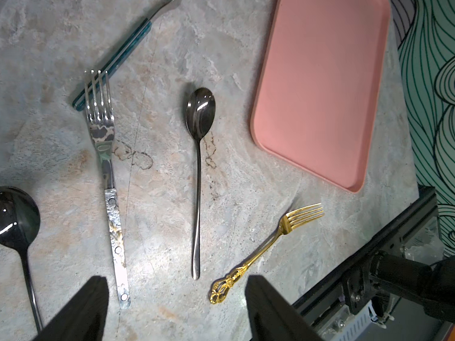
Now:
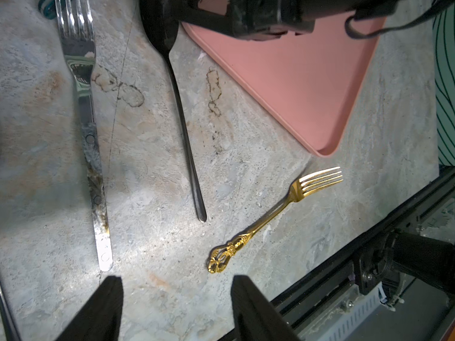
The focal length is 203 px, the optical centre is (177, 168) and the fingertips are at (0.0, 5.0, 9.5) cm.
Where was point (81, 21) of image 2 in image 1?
[103, 108]
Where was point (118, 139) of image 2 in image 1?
[132, 197]
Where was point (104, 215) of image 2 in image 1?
[123, 261]
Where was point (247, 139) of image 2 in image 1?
[239, 184]
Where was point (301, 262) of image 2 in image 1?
[293, 287]
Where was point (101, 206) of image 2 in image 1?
[121, 255]
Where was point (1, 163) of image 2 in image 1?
[43, 226]
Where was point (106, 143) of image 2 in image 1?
[123, 201]
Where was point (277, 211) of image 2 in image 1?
[268, 244]
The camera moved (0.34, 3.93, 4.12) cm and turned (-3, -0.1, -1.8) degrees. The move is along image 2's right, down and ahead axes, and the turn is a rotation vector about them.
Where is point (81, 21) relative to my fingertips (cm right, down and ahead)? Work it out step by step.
Same point in image 1: (103, 108)
Lens distortion: small
Without the rotation = (103, 108) rotated by (3, 0.1, 1.8) degrees = (104, 94)
Parallax in y = 94 − 21 = 73 px
Pixels from centre = 94 − 168 = -74 px
Depth = (focal length × move down − pixels from centre × move ahead) / parallax = (203 × 3.93 − (-74) × 4.12) / 73 = (797.79 − (-304.88)) / 73 = 1102.67 / 73 = 15.1 cm
Right of the camera ≈ -7.2 cm
Down from the camera ≈ -10.3 cm
Offset = (right, down, depth) − fingertips = (-7.2, -10.3, 15.1) − (0.0, 5.0, 9.5) = (-7.2, -15.3, 5.6) cm
Between the fingers? no
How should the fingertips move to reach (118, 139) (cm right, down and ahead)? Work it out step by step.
Same point in image 1: (132, 197)
Lens distortion: small, but non-square pixels can throw off triangulation
Depth by eye ≈ 17.5 cm
Right of the camera ≈ -5.1 cm
Down from the camera ≈ -2.3 cm
Offset = (right, down, depth) − fingertips = (-5.1, -2.3, 17.5) − (0.0, 5.0, 9.5) = (-5.1, -7.3, 8.0) cm
Between the fingers? no
